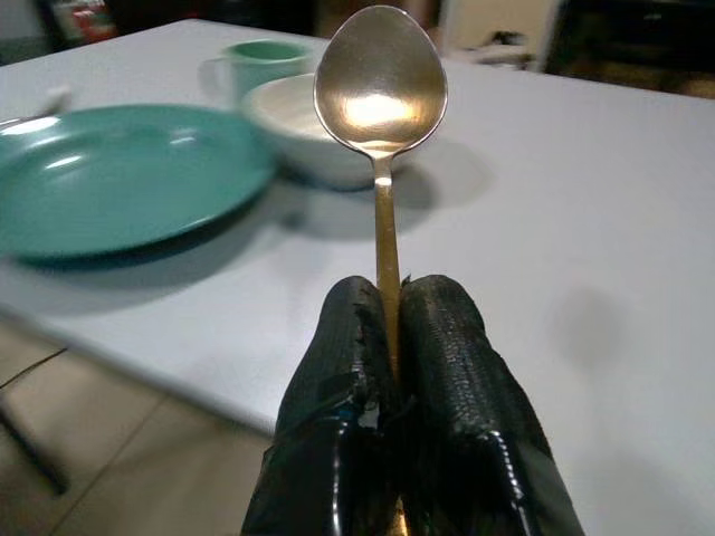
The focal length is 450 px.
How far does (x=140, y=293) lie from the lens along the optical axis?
0.26 metres

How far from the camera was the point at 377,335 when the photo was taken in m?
0.07

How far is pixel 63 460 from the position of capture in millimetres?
810

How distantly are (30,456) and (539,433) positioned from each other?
1016 millimetres

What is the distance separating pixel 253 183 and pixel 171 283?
0.285 ft

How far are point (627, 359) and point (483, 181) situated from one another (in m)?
0.19

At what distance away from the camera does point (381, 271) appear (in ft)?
0.36

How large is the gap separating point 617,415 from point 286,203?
243 millimetres

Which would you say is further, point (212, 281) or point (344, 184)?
point (344, 184)

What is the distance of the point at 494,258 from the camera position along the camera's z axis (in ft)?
0.97

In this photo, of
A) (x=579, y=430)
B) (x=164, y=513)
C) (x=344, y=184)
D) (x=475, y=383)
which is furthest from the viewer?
(x=164, y=513)

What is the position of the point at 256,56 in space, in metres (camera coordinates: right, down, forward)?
(-0.096, -0.199, 0.432)

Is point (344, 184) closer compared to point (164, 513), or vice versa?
point (344, 184)

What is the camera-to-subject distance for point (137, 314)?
24.4cm

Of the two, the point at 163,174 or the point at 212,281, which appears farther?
the point at 163,174

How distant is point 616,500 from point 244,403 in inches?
6.15

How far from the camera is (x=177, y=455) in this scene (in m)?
0.82

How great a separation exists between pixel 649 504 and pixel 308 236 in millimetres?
226

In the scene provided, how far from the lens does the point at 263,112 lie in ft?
1.18

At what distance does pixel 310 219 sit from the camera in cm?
32.2

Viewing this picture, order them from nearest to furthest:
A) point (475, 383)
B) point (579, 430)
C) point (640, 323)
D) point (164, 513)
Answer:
point (475, 383)
point (579, 430)
point (640, 323)
point (164, 513)

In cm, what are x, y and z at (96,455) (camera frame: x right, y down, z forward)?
(-47.0, 34.4, 81.7)

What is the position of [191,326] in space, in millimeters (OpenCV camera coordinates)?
(-87, 33, 238)
